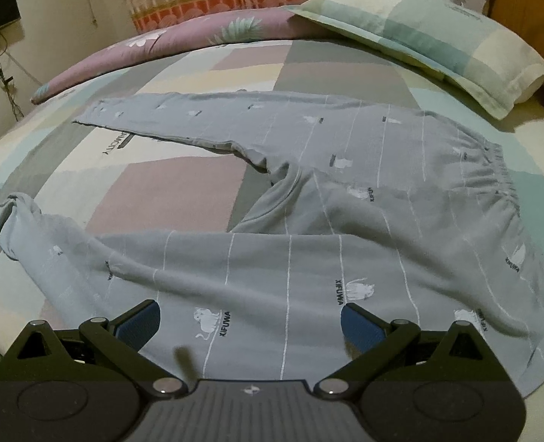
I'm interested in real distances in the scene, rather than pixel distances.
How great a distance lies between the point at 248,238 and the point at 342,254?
0.251 ft

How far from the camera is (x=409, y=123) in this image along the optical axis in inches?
13.40

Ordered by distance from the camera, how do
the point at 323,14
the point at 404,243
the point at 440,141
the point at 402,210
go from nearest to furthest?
the point at 404,243, the point at 402,210, the point at 440,141, the point at 323,14

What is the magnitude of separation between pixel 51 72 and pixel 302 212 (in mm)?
2427

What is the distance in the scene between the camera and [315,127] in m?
0.346

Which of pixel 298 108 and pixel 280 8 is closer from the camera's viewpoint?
pixel 298 108

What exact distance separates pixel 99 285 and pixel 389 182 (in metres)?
0.286

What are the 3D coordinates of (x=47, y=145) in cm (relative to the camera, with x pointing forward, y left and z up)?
(48.4, 50.8, 18.5)

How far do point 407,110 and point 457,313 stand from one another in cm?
31.4

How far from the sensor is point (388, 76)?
1.570ft

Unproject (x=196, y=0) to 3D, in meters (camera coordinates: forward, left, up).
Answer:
(1.858, 0.614, 1.954)

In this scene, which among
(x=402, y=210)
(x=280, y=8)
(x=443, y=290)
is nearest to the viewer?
(x=443, y=290)

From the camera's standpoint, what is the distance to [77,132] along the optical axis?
0.486m

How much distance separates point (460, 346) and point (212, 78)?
628mm

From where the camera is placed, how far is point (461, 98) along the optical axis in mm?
412

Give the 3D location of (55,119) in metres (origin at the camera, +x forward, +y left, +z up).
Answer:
(0.626, 0.640, 0.322)

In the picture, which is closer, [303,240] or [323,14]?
[303,240]

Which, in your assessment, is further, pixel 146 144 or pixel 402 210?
pixel 146 144

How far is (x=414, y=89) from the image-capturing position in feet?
1.429

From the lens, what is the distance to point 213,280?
8.18 inches

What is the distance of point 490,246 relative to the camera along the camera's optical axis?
0.192 metres

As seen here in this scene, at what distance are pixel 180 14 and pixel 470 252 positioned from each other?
9.072 feet

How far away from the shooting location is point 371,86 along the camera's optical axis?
0.443m
